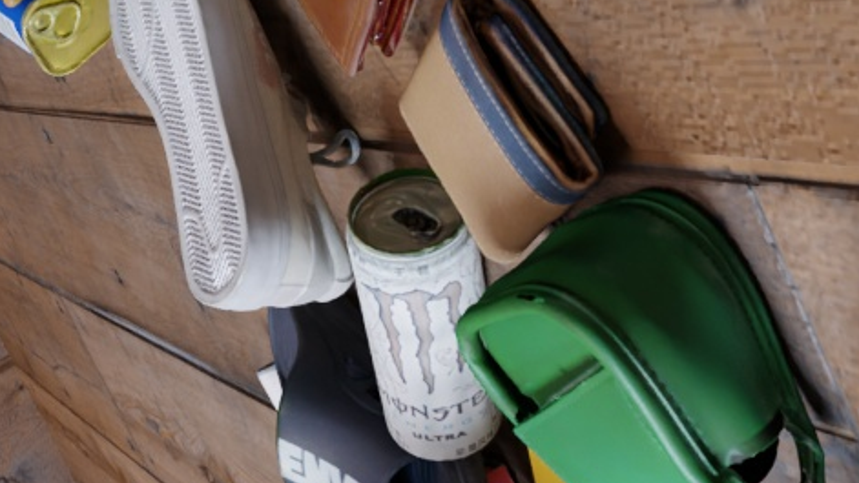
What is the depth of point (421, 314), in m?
0.750
